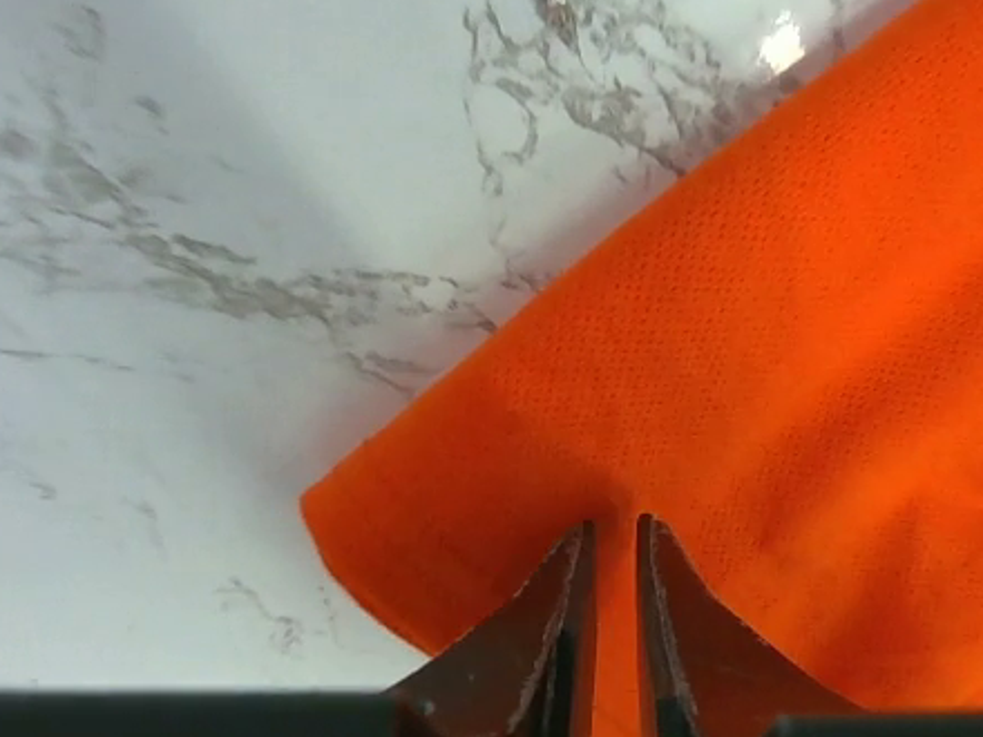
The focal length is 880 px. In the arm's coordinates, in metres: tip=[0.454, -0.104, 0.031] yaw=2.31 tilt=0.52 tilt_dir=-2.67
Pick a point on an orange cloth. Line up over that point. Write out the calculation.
Orange cloth: at (955, 362)
Spot straight below the gripper: (607, 523)
Gap right in the picture ≈ 0.063 m
Gap up in the picture ≈ 0.026 m
Picture right, in the arm's axes = (cos(yaw), sin(yaw)) = (cos(2.31), sin(2.31)) = (-0.674, 0.739)
Picture up, in the arm's axes = (-sin(yaw), cos(yaw)) = (-0.739, -0.674)
Move = gap right × picture right + gap up × picture up = 0.063 × (-0.674, 0.739) + 0.026 × (-0.739, -0.674) = (-0.062, 0.029) m
Target = tip + move = (0.454, -0.104) + (-0.062, 0.029) = (0.392, -0.075) m
Distance to move = √((-0.062)² + 0.029²) = 0.068 m
Lined up to begin with (within 0.02 m)? 0.068 ≥ 0.02, so no
